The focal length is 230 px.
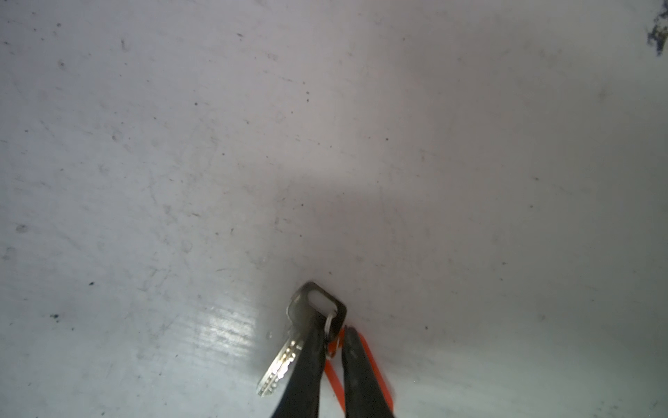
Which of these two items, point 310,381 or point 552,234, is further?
point 552,234

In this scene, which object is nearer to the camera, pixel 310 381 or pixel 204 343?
pixel 310 381

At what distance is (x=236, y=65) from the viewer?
0.10m

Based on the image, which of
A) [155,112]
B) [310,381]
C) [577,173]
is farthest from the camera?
[577,173]

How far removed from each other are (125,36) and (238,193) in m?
0.07

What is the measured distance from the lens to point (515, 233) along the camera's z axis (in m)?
0.11

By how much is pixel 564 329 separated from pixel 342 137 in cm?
14.1

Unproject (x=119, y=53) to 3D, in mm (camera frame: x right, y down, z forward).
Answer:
(-83, -55, 91)

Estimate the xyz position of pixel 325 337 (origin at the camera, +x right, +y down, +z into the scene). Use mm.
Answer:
(-4, 54, 103)

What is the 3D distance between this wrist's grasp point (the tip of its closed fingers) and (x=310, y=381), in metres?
0.03

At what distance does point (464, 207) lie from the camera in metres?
0.11

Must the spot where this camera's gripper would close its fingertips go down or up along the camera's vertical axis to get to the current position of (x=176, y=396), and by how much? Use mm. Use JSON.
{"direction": "down", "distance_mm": 26}

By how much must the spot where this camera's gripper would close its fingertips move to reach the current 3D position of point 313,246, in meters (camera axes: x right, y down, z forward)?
(-0.007, -0.034, 0.009)

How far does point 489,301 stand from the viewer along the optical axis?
0.11 meters

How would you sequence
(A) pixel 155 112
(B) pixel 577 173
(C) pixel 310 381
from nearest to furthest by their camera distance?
(C) pixel 310 381 < (A) pixel 155 112 < (B) pixel 577 173

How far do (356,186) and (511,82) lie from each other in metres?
0.09

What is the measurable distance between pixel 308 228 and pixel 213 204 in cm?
4.0

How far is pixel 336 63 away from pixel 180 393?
14.8 centimetres

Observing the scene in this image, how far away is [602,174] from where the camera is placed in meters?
0.12

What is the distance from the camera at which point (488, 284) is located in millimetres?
112

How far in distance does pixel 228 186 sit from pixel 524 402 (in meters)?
0.17

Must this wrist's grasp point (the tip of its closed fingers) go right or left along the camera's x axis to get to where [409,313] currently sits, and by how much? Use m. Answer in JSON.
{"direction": "right", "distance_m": 0.037}

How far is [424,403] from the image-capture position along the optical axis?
112mm

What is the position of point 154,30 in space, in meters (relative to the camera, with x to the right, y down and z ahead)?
(-0.070, -0.064, 0.092)

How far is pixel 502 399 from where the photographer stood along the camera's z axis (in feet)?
0.38

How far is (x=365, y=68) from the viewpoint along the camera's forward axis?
0.10 meters
